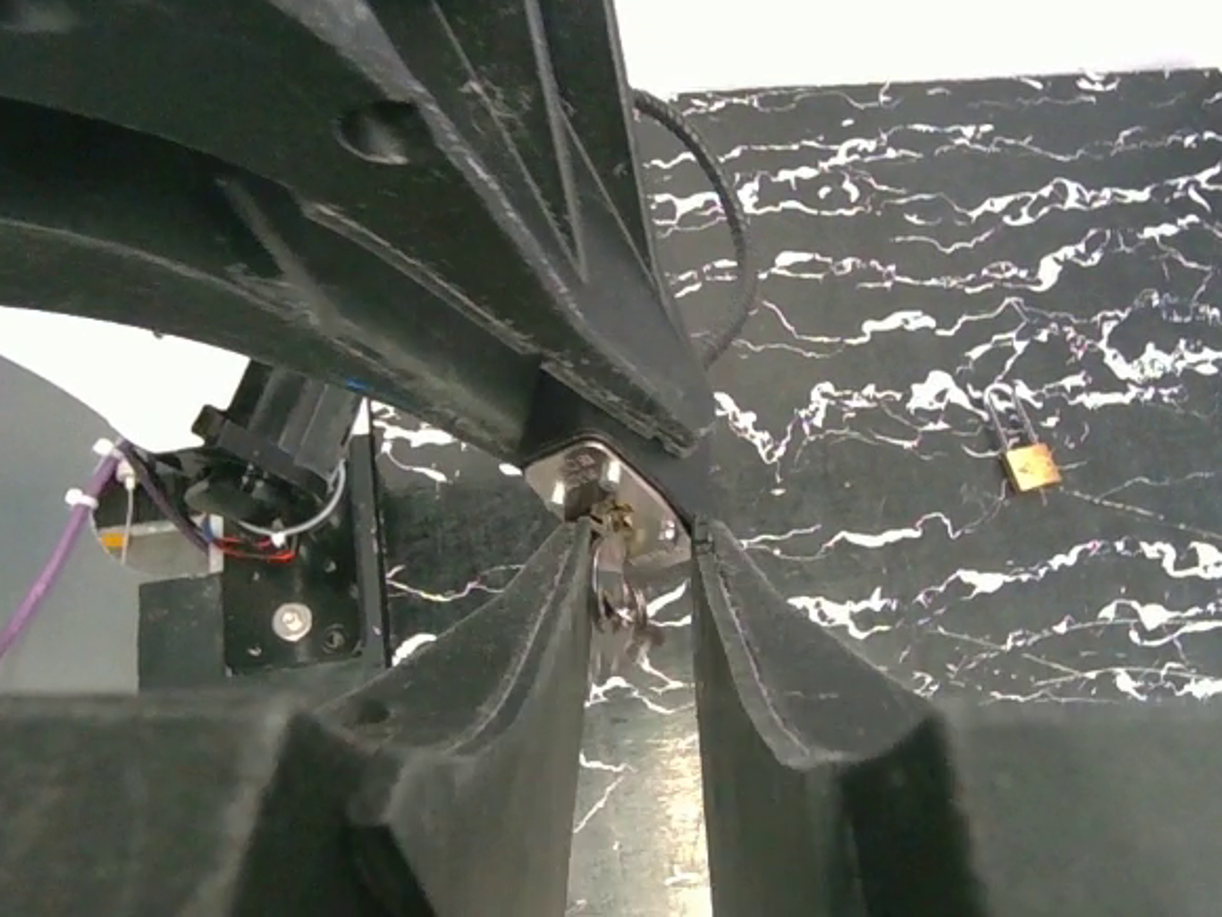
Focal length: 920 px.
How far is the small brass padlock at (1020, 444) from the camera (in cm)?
60.5
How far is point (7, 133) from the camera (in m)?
0.09
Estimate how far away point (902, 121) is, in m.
0.68
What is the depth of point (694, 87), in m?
0.67
